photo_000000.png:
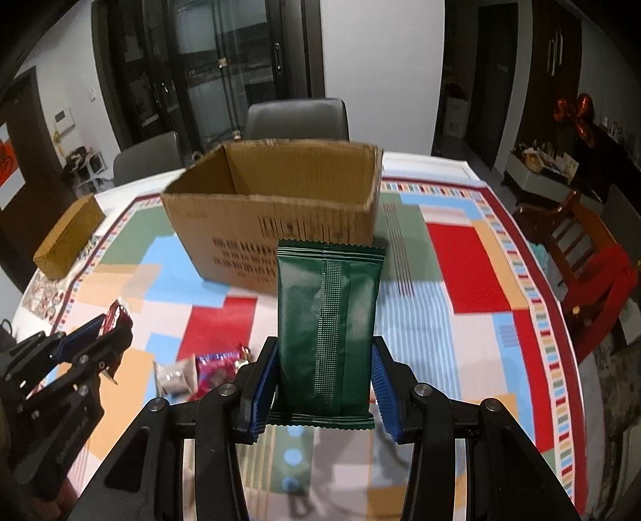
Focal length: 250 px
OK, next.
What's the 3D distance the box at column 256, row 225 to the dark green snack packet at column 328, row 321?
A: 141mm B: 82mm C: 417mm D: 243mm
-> A
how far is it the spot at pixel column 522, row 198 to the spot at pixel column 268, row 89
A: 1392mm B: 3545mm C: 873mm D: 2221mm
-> D
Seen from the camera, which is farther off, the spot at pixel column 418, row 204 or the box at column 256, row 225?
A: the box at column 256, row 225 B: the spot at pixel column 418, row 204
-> B
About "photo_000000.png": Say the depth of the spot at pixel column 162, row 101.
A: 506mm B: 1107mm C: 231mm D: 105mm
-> B
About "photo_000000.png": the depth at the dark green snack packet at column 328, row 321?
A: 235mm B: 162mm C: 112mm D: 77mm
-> C
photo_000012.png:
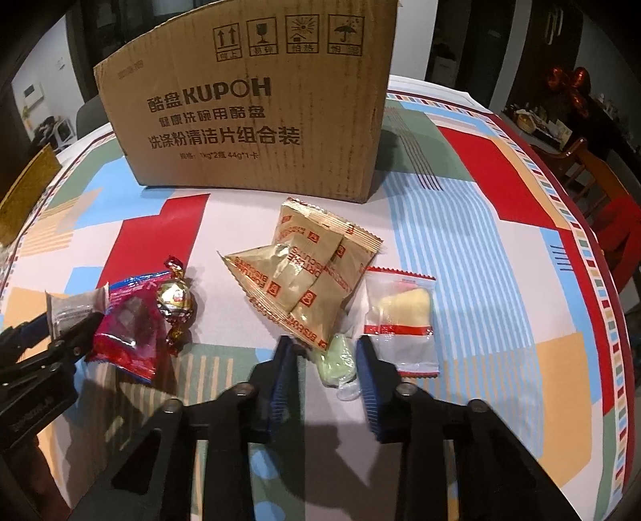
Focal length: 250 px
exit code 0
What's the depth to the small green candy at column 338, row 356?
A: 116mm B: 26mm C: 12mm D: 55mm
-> A
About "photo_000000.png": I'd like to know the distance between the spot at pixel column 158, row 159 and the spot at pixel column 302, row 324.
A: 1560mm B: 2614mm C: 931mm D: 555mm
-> C
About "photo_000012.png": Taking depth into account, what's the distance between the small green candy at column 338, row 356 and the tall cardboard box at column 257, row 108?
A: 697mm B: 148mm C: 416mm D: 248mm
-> B
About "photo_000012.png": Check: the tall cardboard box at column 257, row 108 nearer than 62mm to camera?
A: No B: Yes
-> A
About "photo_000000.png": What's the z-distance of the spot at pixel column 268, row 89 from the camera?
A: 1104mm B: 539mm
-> A
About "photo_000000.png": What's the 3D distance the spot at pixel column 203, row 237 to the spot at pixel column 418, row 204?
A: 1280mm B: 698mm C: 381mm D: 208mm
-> C
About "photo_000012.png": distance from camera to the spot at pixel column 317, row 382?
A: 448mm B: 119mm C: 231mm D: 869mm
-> B
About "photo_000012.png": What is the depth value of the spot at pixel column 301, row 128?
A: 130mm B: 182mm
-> A
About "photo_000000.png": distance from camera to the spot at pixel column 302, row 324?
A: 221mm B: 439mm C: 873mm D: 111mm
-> D
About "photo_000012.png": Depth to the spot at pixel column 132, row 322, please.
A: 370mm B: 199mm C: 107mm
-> C
